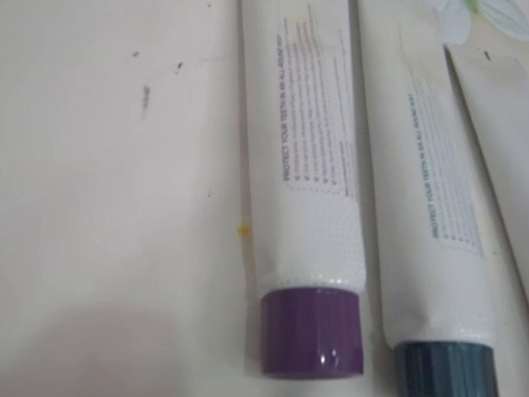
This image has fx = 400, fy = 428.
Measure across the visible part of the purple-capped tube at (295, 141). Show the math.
Real span: about 3.8 cm
Opposite edges: (246, 145), (357, 138)
Span in the image = sqrt((357 - 246)^2 + (145 - 138)^2) = 111 px
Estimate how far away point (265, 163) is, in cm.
11.8
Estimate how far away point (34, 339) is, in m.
0.097
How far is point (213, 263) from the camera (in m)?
0.121
